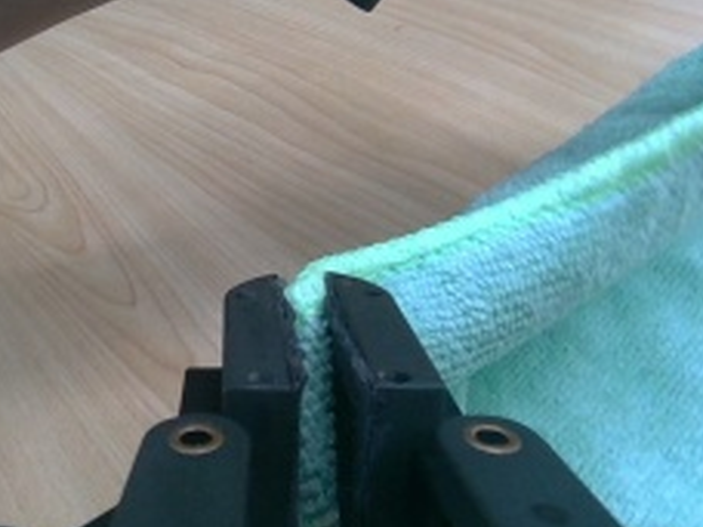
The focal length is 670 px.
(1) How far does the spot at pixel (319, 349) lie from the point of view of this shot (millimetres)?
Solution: 96 millimetres
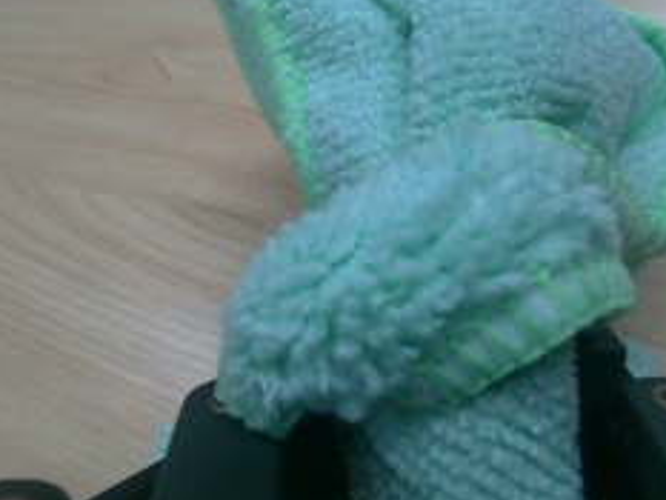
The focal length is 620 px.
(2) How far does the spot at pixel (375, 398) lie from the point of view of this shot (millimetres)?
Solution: 65 millimetres
